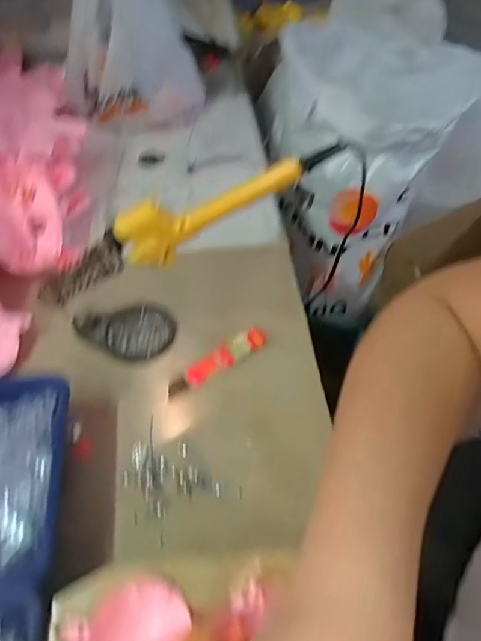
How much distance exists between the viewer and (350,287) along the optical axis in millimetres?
862

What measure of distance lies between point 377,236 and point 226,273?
443 millimetres

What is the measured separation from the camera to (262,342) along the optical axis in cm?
41.4

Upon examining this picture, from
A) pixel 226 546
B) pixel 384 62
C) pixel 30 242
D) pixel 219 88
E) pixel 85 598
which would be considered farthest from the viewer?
pixel 384 62

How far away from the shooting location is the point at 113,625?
0.807 ft

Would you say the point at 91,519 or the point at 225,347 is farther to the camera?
the point at 225,347

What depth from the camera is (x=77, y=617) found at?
0.808ft

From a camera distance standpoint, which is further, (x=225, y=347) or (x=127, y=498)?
(x=225, y=347)

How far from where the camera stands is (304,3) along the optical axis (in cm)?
193.5

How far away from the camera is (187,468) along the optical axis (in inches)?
13.61

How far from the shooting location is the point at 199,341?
1.386 ft

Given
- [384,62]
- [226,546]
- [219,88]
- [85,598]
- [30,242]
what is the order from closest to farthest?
1. [85,598]
2. [226,546]
3. [30,242]
4. [219,88]
5. [384,62]

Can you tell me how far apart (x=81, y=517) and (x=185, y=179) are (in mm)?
452

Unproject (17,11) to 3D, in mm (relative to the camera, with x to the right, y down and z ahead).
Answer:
(-567, -784, 1129)

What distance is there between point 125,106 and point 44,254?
0.310m

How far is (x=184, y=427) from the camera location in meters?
0.367

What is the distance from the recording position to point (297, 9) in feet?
6.000

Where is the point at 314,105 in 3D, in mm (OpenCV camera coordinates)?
(109, -319, 660)

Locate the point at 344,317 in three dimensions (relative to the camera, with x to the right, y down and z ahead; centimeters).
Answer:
(21.5, -0.7, 91.6)

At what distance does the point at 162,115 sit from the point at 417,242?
53.9 cm

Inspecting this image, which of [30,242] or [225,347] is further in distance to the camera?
[30,242]

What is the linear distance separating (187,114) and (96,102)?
0.136 meters
